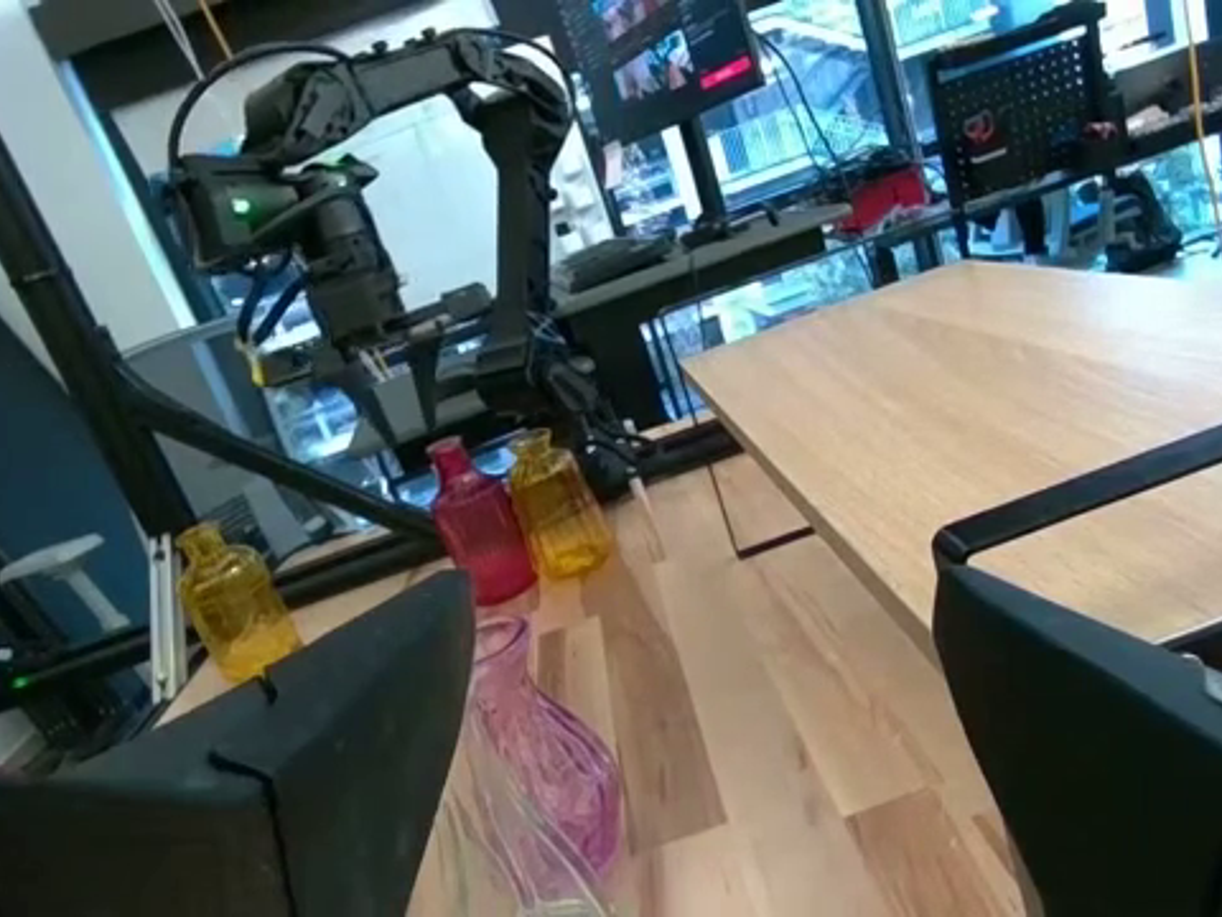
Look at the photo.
<question>What would the red vase at [479, 533] measure tip to tip?</question>
<answer>13.0 cm</answer>
<question>how far away is the purple vase at [553, 752] from the camera in this shot</question>
<answer>43.2 cm</answer>
<question>Where along the depth axis is the yellow vase at [238, 612], counting from the camera?</question>
<answer>62.6 cm</answer>
<question>Confirm or deny: the red vase at [479, 533] is wider than 2.7 cm.</question>
<answer>yes</answer>
<question>Estimate, in the real 3D scene, the distance from the red vase at [479, 533] to the yellow vase at [238, 612].</question>
<answer>19.3 cm</answer>
